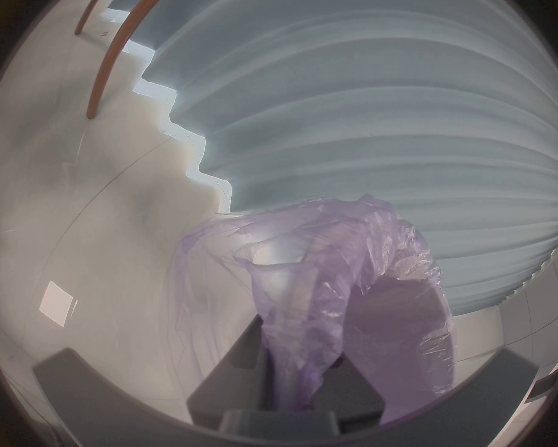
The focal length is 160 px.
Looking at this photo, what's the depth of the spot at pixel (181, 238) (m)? 0.463
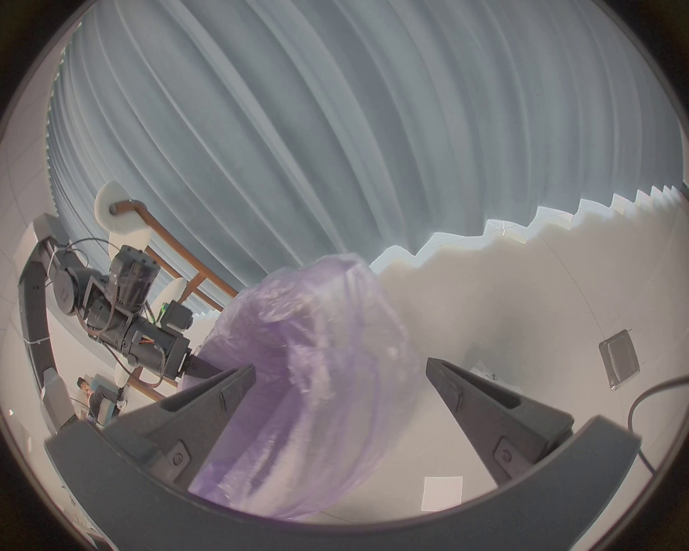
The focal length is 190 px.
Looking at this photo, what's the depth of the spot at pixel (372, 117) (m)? 0.349
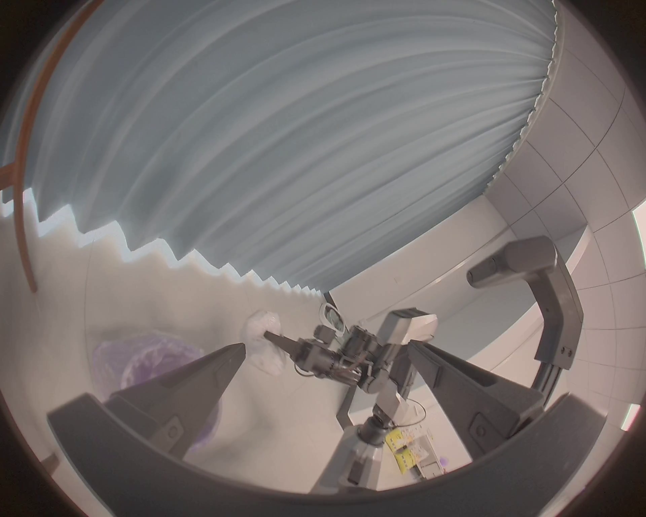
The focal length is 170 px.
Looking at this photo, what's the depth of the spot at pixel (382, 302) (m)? 2.102
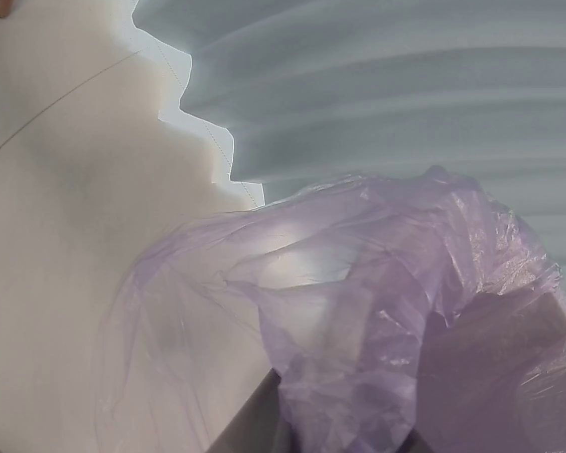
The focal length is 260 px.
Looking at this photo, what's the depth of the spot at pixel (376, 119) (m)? 0.471
